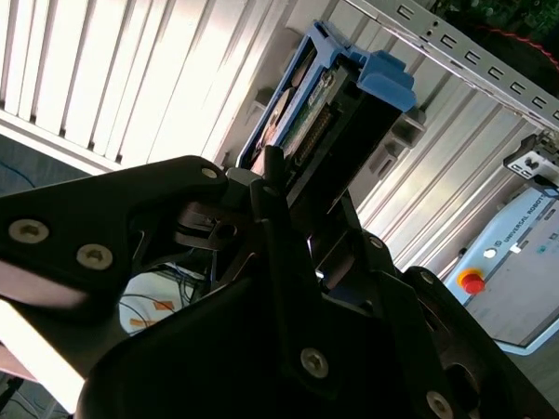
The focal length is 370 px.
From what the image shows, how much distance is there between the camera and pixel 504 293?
0.57m

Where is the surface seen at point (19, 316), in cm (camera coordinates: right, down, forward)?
(-4.6, 1.9, 6.4)

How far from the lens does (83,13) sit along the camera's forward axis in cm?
41.4

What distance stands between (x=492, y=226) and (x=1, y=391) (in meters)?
1.17

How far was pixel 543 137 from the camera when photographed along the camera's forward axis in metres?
0.34

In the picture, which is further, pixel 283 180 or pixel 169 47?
pixel 169 47

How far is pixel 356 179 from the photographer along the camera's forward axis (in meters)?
0.50

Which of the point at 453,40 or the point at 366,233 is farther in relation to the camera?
the point at 453,40

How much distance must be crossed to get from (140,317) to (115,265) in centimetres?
180.6

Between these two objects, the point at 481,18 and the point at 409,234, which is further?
the point at 409,234

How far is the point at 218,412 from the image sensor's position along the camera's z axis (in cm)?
5.8

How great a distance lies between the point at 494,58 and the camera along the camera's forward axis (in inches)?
10.37

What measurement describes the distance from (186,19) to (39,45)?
18.4 centimetres

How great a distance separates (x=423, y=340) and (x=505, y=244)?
509mm

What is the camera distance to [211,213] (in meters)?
0.10

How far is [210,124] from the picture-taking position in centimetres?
47.8

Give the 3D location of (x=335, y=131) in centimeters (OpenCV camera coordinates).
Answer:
(1.9, -2.7, 12.7)
